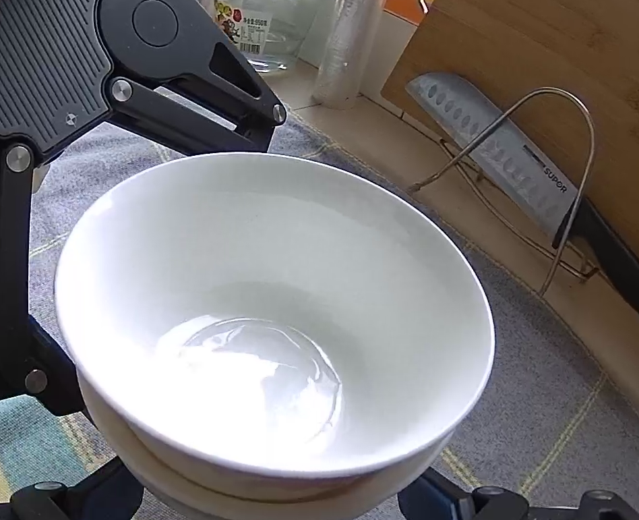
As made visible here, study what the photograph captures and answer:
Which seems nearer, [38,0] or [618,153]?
[38,0]

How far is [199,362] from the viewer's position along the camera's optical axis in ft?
0.458

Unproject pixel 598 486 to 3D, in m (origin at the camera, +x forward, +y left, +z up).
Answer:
(0.261, -0.181, -0.133)

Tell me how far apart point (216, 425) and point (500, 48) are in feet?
1.213

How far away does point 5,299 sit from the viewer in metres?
0.119

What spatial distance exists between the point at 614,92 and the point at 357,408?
32.7cm

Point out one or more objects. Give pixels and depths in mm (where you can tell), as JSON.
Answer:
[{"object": "cutting board", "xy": [625, 83], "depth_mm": 311}, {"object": "wire rack", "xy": [558, 151]}]

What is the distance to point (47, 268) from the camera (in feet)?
0.919

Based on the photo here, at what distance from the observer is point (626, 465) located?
0.277m

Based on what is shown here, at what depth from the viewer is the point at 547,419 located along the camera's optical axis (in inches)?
11.38

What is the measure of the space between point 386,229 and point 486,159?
271 mm

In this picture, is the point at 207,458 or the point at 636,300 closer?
the point at 207,458

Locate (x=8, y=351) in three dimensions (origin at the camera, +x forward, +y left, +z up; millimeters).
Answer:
(120, 86, -23)

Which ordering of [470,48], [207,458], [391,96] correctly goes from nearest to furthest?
[207,458], [470,48], [391,96]

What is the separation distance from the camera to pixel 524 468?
259 mm

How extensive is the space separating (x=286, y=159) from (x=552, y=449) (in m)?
0.243

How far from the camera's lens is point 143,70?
5.84 inches

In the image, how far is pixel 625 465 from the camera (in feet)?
0.908
